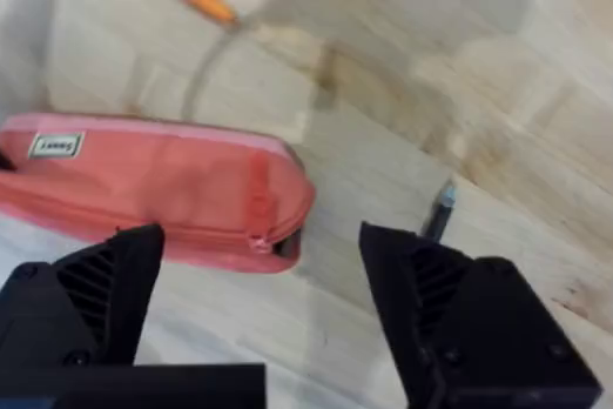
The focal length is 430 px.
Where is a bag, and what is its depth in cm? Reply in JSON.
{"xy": [114, 174], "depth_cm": 26.4}
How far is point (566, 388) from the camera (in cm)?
9.7
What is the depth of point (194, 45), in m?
0.300
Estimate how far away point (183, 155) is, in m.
0.279
